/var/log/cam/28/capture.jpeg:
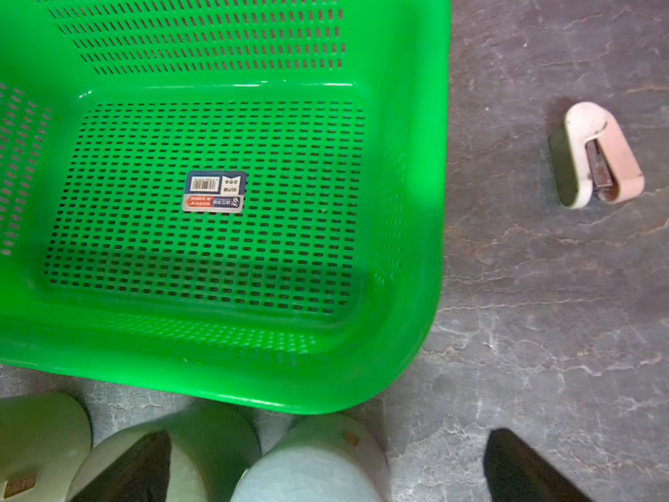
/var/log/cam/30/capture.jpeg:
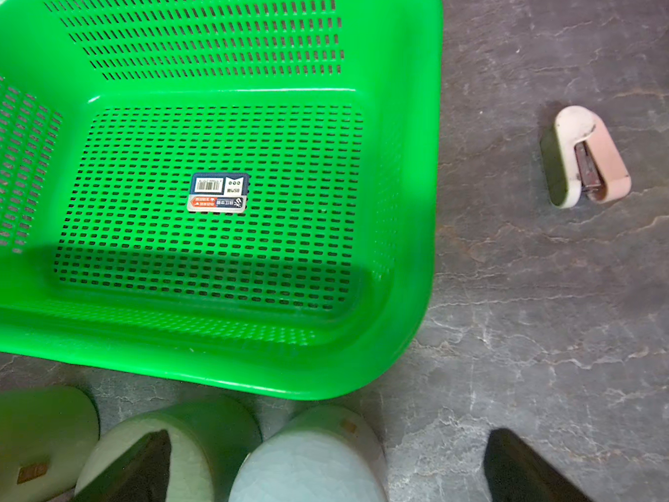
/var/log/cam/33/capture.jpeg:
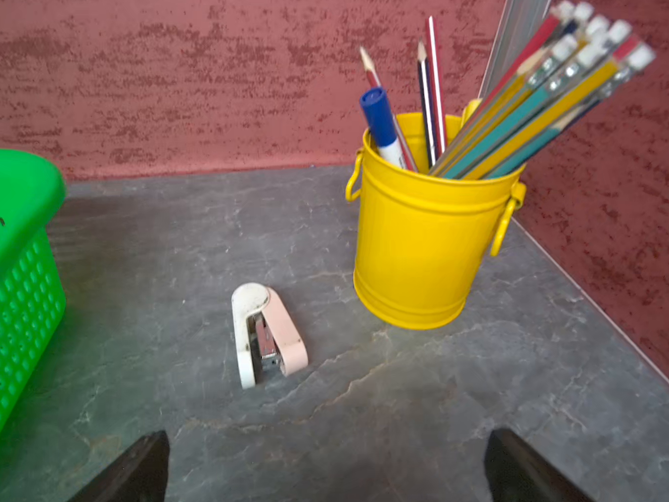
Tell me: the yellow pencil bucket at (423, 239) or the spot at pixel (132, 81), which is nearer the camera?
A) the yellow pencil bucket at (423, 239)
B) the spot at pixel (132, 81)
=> A
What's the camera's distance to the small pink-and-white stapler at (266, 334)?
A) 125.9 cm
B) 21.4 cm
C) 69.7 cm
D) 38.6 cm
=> B
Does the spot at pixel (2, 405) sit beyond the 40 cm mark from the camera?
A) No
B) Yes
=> A
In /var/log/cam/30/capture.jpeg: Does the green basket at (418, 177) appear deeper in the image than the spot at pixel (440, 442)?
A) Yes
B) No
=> B
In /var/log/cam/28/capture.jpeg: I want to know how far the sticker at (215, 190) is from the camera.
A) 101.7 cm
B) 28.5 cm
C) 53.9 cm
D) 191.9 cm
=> B
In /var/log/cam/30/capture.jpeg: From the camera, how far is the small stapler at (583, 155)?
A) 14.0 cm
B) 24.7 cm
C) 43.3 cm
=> B
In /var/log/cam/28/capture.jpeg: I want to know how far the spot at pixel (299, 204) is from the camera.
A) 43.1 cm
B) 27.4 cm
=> B
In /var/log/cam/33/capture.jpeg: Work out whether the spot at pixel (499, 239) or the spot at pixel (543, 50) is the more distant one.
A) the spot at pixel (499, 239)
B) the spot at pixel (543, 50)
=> A
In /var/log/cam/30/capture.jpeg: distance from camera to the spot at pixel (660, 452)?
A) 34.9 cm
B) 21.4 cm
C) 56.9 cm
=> B
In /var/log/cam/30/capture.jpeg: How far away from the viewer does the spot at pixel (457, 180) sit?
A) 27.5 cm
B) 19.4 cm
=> A
